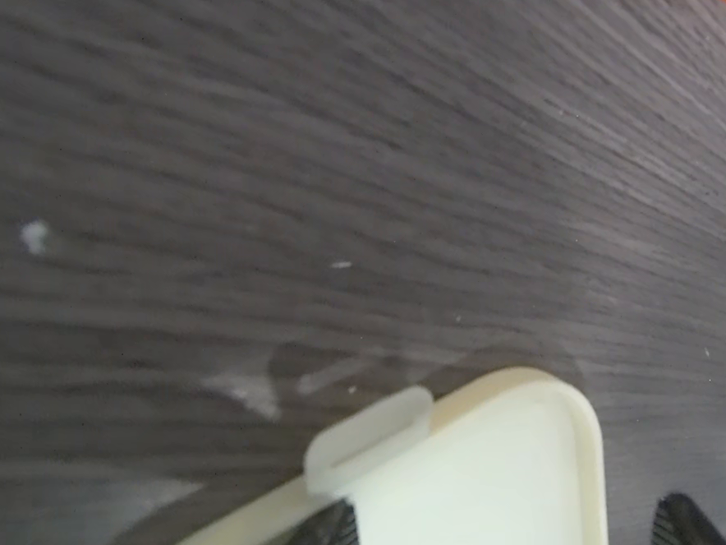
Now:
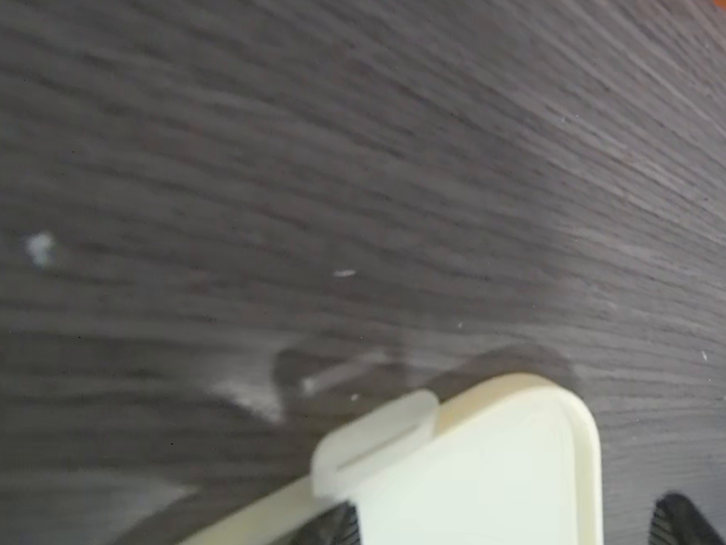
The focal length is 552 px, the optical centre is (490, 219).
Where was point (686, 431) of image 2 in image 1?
[689, 428]
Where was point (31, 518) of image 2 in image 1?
[27, 507]
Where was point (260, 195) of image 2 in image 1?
[256, 185]
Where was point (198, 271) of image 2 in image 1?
[193, 261]
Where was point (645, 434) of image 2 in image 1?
[647, 431]
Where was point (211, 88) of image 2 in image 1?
[205, 77]
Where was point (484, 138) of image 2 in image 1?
[481, 130]
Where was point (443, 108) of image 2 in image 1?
[440, 99]
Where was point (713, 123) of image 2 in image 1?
[714, 117]
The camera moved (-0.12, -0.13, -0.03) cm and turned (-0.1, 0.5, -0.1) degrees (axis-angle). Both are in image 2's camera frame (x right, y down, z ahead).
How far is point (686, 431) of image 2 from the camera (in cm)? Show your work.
Same point in image 1: (689, 428)
Lens distortion: small, but non-square pixels can throw off triangulation
Estimated depth ≈ 17.6 cm
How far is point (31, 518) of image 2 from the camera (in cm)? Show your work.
Same point in image 1: (27, 507)
Lens distortion: small, but non-square pixels can throw off triangulation
Estimated depth ≈ 6.8 cm
